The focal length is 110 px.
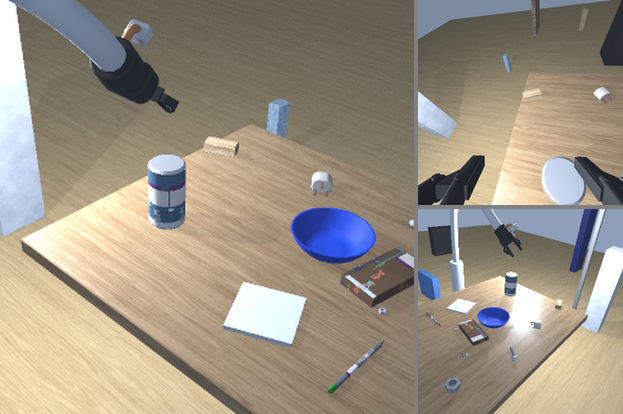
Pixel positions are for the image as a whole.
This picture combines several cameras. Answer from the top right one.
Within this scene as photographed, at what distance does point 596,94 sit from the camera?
38.4 cm

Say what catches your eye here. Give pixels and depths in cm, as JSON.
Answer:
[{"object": "can", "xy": [563, 181], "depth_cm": 16.9}, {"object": "plug", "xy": [603, 94], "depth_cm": 36.7}, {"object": "block", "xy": [532, 94], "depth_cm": 42.0}]

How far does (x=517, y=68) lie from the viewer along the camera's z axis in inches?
68.81

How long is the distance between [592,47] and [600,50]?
19.4cm

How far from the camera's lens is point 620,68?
1414 millimetres

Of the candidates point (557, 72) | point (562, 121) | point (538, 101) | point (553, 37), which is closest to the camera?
point (562, 121)

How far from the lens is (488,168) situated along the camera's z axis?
0.92m

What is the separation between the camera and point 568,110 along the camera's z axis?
1.250 feet

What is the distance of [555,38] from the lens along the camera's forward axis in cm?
217.4

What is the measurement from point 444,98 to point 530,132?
162.6 cm

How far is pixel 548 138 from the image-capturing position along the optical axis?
13.14 inches

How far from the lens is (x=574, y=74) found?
49.0 cm

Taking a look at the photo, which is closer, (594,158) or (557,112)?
(594,158)

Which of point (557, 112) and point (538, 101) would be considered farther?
point (538, 101)

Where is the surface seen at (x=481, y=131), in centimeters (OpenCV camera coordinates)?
(-40.6, 30.4, 113.9)

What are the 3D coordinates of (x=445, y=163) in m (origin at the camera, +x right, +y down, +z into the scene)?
(-0.676, 0.551, 0.993)

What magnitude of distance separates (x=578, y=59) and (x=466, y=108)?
172.9 cm

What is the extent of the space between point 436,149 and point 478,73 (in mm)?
1202
